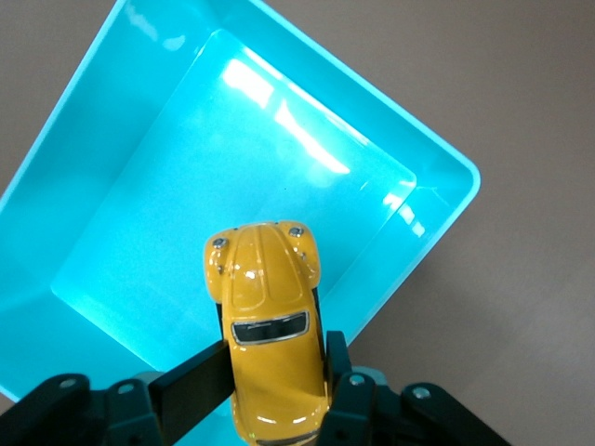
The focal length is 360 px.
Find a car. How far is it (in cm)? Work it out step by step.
Position in the image: (261, 265)
Opposite edges: (223, 337), (320, 331)
Size in the image = sqrt((320 - 223)^2 + (337 - 331)^2) = 97 px
Real size ≈ 3.9 cm
Depth = focal length * real size / size in the image = 360 * 3.9 / 97 = 14.5 cm
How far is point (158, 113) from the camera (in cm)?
32.0
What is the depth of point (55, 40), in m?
0.319
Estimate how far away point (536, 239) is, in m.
0.314
